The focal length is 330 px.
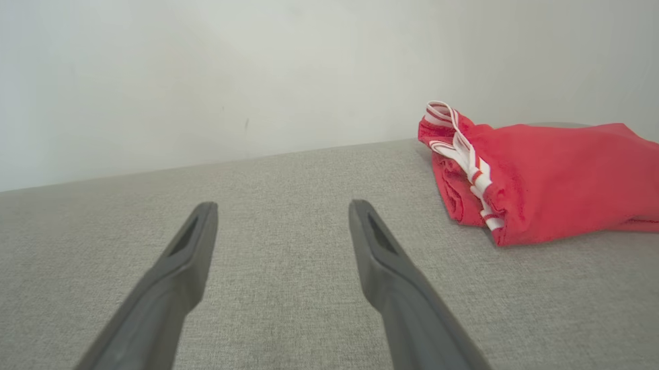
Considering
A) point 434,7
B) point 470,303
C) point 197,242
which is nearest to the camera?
point 197,242

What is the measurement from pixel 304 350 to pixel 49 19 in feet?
2.05

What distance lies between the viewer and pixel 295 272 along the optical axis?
22.5 centimetres

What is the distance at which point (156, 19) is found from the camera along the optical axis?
0.48 metres

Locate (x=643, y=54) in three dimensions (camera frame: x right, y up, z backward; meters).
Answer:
(0.477, 0.199, -0.535)

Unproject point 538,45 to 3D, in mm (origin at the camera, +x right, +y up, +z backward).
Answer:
(311, 208, -527)

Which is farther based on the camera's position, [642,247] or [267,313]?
[642,247]

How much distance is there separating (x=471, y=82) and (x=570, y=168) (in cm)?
33.2

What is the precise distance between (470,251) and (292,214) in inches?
5.46

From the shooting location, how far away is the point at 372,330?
0.603 ft

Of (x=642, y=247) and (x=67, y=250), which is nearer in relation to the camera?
(x=642, y=247)

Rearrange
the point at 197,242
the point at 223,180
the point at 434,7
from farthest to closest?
the point at 434,7, the point at 223,180, the point at 197,242

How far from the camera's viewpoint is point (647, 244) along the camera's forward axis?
22.8 cm

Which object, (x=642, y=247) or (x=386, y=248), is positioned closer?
(x=386, y=248)

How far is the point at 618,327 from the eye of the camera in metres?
0.18

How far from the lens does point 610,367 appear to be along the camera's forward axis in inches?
6.36

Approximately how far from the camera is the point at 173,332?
70mm

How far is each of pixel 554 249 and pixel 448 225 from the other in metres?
0.07

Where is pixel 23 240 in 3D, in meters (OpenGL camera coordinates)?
(-0.300, -0.054, -0.287)

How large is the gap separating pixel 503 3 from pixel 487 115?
0.16m

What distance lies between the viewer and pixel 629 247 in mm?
227

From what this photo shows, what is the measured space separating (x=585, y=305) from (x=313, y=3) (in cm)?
47.4

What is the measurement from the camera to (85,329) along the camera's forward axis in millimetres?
194
